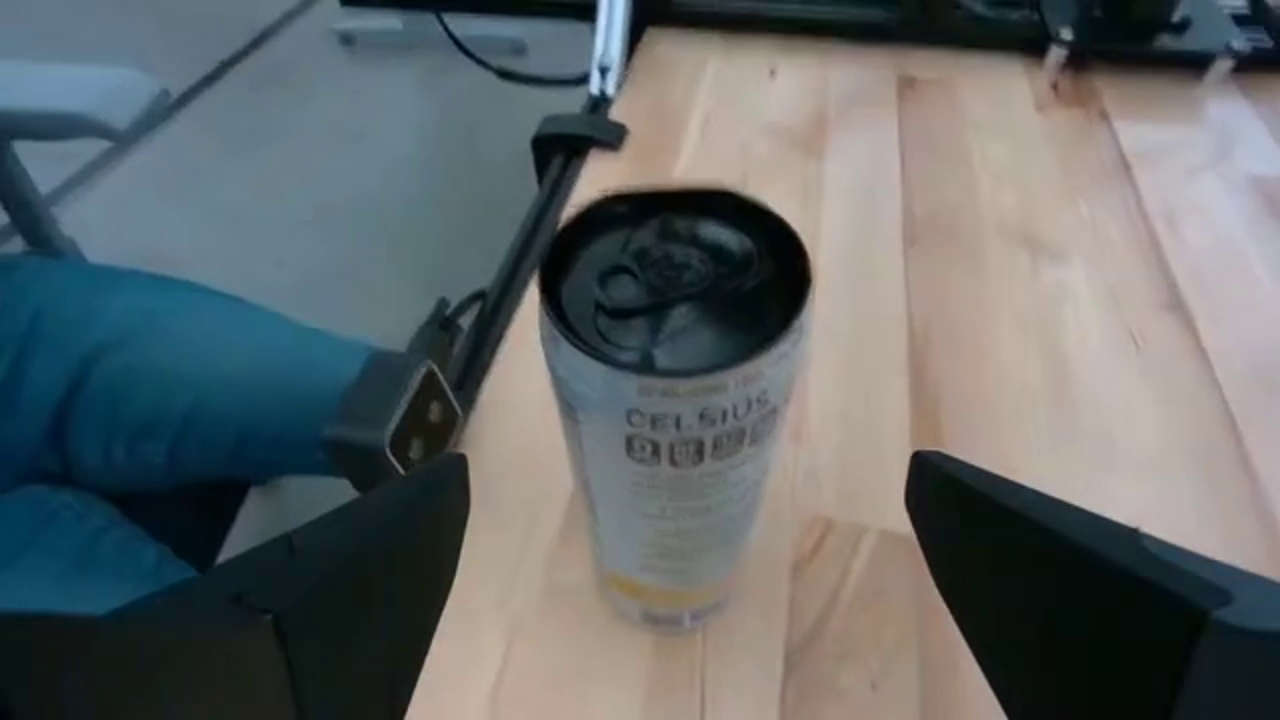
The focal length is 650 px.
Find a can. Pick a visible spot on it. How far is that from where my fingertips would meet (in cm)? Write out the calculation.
Where the fingertips would meet: at (696, 472), depth ≈ 10.9 cm
Can: at (677, 277), depth ≈ 13.2 cm
Forward = object depth − fingertip depth = 13.2 − 10.9 = 2.3 cm
Right of the fingertips ≈ -0.2 cm
Down from the fingertips ≈ -3.6 cm
Distance = √(forward² + right² + down²) = √(2.3² + (-0.2)² + (-3.6)²) = 4.3 cm
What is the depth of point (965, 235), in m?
0.36
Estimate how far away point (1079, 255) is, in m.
0.35
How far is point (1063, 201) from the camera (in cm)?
38.0
